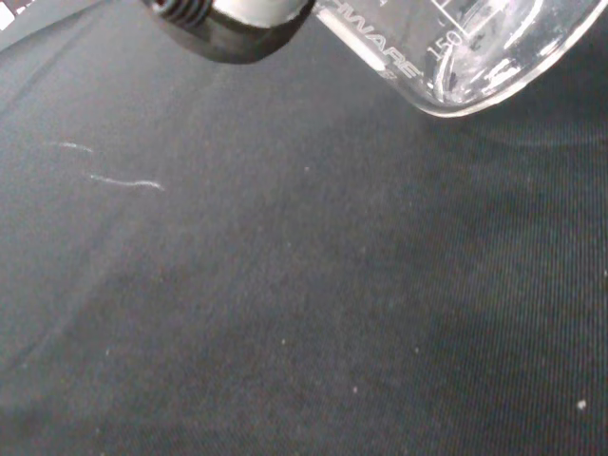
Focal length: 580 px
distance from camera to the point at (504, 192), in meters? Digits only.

0.134

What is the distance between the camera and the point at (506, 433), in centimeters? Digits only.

9.8

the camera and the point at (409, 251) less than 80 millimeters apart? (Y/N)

N

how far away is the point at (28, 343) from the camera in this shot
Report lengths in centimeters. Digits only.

19.2

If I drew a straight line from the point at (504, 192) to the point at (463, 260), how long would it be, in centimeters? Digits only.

2.1

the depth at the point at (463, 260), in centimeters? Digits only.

12.7

